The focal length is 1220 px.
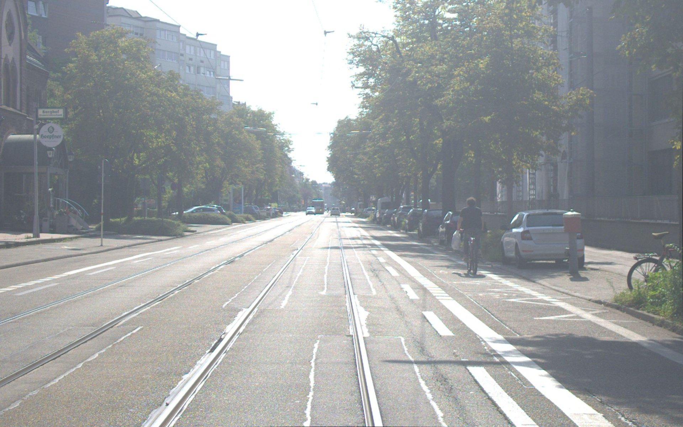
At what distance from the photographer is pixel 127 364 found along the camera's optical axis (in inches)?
454

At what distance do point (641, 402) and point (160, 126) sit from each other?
5309 centimetres

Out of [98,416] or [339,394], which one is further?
[339,394]

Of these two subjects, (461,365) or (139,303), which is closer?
(461,365)

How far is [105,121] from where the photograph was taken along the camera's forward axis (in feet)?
207

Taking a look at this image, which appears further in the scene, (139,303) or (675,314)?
(139,303)

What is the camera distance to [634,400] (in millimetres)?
9731

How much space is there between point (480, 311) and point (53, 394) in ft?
29.3

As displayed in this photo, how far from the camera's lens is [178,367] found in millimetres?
11402

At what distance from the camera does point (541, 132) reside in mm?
43863

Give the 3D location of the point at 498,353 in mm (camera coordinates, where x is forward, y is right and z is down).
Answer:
(12677, 1660, 1489)

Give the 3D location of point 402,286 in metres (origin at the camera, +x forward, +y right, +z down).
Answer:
(22.22, 1.15, 1.40)

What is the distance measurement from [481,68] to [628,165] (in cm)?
3423

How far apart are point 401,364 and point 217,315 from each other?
513 cm

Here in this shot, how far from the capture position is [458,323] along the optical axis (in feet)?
51.3

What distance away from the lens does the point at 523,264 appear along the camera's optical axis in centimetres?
3212

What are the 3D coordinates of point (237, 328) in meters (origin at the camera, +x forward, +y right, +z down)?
(14.88, -1.25, 1.44)

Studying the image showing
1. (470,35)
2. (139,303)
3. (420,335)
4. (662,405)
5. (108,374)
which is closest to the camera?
(662,405)

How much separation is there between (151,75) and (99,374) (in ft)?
172

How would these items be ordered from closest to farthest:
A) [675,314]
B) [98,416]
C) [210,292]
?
[98,416]
[675,314]
[210,292]

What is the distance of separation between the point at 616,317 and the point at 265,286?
7.09m

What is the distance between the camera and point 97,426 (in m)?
8.43

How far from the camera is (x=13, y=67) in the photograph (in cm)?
5295
